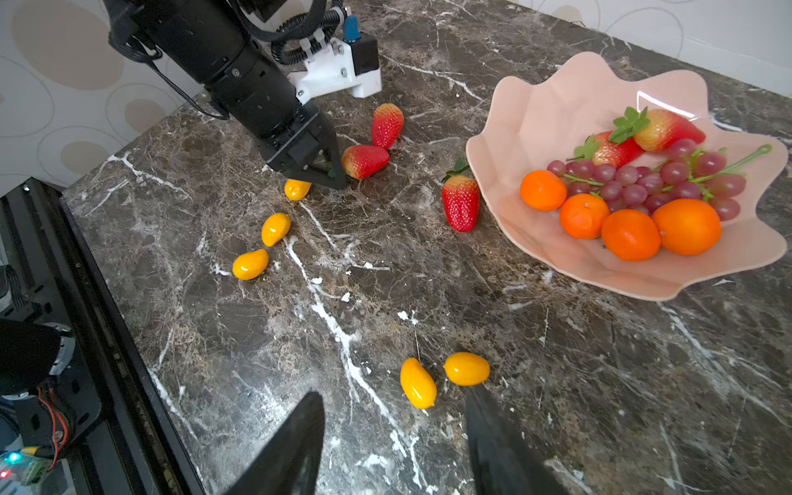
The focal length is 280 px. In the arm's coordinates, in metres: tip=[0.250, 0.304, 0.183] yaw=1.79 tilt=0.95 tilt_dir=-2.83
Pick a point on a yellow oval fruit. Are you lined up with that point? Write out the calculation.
Yellow oval fruit: pixel (419, 385)
Going straight down, the gripper lands at: (417, 400)
Error right in the image ≈ 0.002 m
Error up in the image ≈ 0.010 m
Image right, in the arm's axes = (cos(yaw), sin(yaw)) = (cos(1.79), sin(1.79)) = (-0.217, 0.976)
Image up, in the arm's axes = (-sin(yaw), cos(yaw)) = (-0.976, -0.217)
Move = error right * image right + error up * image up = 0.002 * (-0.217, 0.976) + 0.010 * (-0.976, -0.217) = (-0.010, 0.000) m
Target = tip + move = (0.250, 0.304) + (-0.010, 0.000) = (0.240, 0.304) m
Distance to move = sqrt((-0.010)^2 + 0.000^2) = 0.010 m
Lined up (within 0.02 m)? 0.010 < 0.02, so yes
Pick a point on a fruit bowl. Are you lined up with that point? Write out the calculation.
Fruit bowl: pixel (543, 117)
Going straight down, the gripper lands at: (417, 400)
Error right in the image ≈ 0.157 m
Error up in the image ≈ 0.265 m
Image right, in the arm's axes = (cos(yaw), sin(yaw)) = (cos(1.79), sin(1.79)) = (-0.217, 0.976)
Image up, in the arm's axes = (-sin(yaw), cos(yaw)) = (-0.976, -0.217)
Move = error right * image right + error up * image up = 0.157 * (-0.217, 0.976) + 0.265 * (-0.976, -0.217) = (-0.293, 0.096) m
Target = tip + move = (0.250, 0.304) + (-0.293, 0.096) = (-0.043, 0.400) m
Distance to move = sqrt((-0.293)^2 + 0.096^2) = 0.308 m
Lined up (within 0.02 m)? 0.308 >= 0.02, so no
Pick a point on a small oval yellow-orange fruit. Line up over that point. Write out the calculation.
Small oval yellow-orange fruit: pixel (251, 262)
Going straight down, the gripper lands at: (417, 400)
Error right in the image ≈ -0.174 m
Error up in the image ≈ 0.126 m
Image right, in the arm's axes = (cos(yaw), sin(yaw)) = (cos(1.79), sin(1.79)) = (-0.217, 0.976)
Image up, in the arm's axes = (-sin(yaw), cos(yaw)) = (-0.976, -0.217)
Move = error right * image right + error up * image up = -0.174 * (-0.217, 0.976) + 0.126 * (-0.976, -0.217) = (-0.085, -0.197) m
Target = tip + move = (0.250, 0.304) + (-0.085, -0.197) = (0.165, 0.107) m
Distance to move = sqrt((-0.085)^2 + (-0.197)^2) = 0.215 m
Lined up before the move (within 0.02 m)? 0.215 >= 0.02, so no
